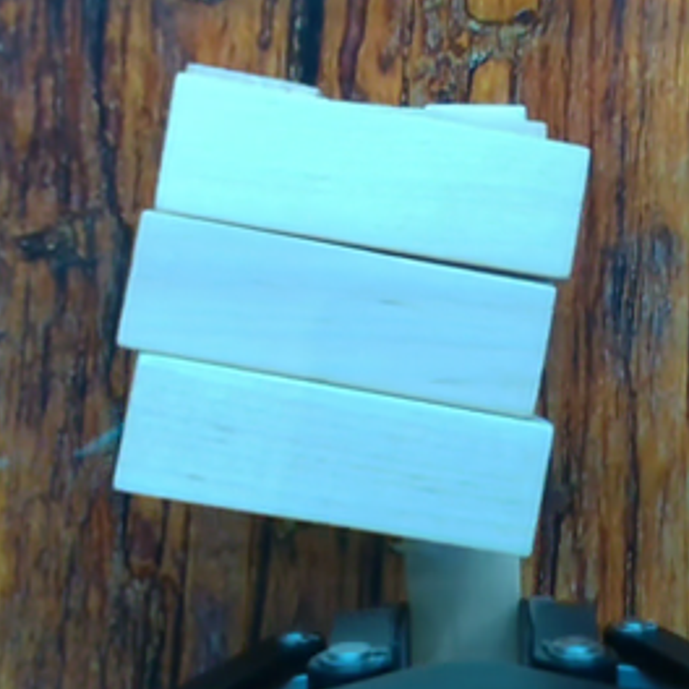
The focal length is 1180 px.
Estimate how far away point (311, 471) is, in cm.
21.2
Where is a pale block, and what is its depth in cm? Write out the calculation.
Location: (257, 442)
Endpoints: (127, 421), (541, 490)
Span in the image = sqrt((541 - 127)^2 + (490 - 421)^2) = 420 px
Physical span ≈ 7.5 cm
Depth = focal length * physical span / span in the image = 1180 * 7.5 / 420 = 21.1 cm
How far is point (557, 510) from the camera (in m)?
0.305
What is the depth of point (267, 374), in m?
0.211
